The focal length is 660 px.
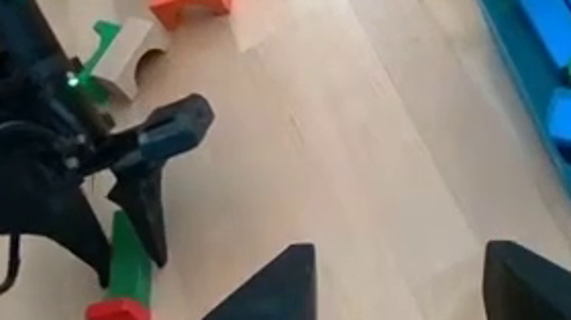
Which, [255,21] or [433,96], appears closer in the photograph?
[433,96]

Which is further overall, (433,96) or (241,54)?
(241,54)

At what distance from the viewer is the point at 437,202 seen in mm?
404

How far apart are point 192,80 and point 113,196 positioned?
147mm

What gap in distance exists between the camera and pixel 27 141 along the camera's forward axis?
0.372 m

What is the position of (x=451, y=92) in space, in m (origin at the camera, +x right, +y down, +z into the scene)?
(0.112, -0.045, 0.439)

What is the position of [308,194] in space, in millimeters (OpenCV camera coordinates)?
(16, 23, 444)

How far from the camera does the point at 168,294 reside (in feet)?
1.477

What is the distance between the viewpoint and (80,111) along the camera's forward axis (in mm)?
411

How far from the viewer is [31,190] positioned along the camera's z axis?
37.6 centimetres

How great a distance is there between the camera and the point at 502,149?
404mm

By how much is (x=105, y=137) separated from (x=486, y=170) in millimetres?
238

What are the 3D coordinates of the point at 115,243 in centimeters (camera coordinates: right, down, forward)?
(-11.7, 5.8, 46.9)

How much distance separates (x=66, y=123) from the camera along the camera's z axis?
15.64 inches

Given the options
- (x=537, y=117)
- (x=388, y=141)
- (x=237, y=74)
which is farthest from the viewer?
(x=237, y=74)

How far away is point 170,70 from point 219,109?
6.9cm

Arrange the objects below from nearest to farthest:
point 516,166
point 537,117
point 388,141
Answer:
point 537,117, point 516,166, point 388,141

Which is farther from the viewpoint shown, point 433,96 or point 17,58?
point 433,96

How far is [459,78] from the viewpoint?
0.441 meters

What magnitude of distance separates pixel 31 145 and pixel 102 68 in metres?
0.180

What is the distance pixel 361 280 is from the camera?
40.0cm

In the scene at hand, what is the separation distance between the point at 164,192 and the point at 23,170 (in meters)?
0.135

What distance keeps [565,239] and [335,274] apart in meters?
0.137
